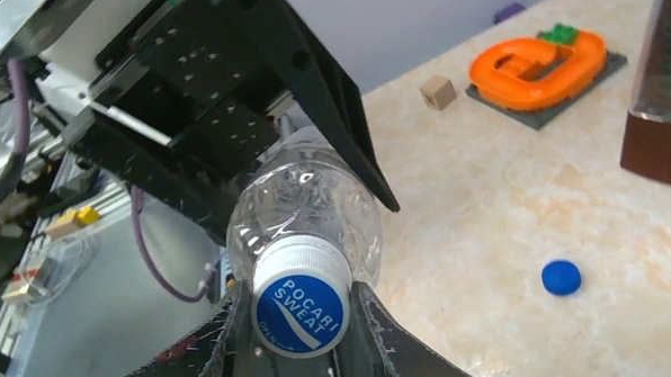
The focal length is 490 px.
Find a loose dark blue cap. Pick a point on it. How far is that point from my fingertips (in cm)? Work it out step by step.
Where the fingertips would meet: at (305, 294), depth ≈ 14.9 cm
Loose dark blue cap: at (561, 277), depth ≈ 40.5 cm
Forward = object depth − fingertip depth = 40.5 − 14.9 = 25.6 cm
Right of the fingertips ≈ 20.7 cm
Down from the fingertips ≈ 2.1 cm
Total distance = √(forward² + right² + down²) = √(25.6² + 20.7² + 2.1²) = 33.0 cm
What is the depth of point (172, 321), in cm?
61.7
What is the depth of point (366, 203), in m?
0.20
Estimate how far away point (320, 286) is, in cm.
13.9
